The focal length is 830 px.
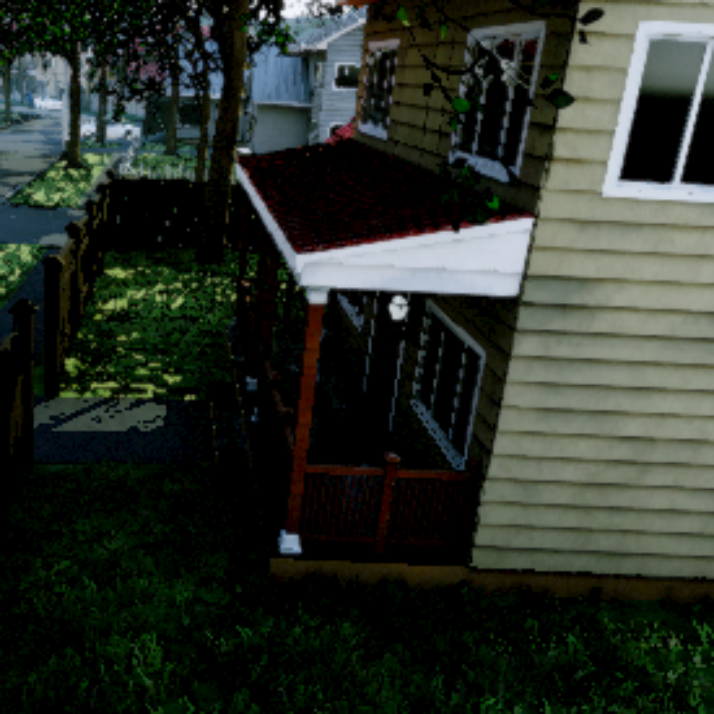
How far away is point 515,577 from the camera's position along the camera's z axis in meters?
8.94

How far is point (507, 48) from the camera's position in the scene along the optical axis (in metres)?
8.63

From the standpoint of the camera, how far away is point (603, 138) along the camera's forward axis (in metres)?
7.58

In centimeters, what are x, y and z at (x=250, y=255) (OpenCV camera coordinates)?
(-308, -279, 2288)

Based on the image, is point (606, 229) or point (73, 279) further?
point (73, 279)

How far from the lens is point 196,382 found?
13345 millimetres

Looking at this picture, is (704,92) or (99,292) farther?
(99,292)

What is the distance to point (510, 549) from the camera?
8792mm

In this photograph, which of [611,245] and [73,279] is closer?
[611,245]

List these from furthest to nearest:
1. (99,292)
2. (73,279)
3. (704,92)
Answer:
1. (99,292)
2. (73,279)
3. (704,92)

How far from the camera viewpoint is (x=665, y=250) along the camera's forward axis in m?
8.03

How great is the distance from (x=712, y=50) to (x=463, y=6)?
3.09m

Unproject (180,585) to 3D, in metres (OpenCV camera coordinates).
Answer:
(-1.77, 2.26, 8.02)

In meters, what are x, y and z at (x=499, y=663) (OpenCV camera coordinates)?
(1.17, 2.73, 7.85)

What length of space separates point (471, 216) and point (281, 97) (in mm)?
42721

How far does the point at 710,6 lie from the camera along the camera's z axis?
7415 millimetres

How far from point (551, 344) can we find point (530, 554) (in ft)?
7.25

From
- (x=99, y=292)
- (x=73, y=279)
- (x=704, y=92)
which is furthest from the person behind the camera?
(x=99, y=292)

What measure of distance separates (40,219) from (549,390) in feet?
75.3

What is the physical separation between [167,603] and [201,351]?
7.72m

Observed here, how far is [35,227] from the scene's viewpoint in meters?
25.5

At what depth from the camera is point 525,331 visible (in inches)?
316

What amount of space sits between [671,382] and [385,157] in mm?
5433
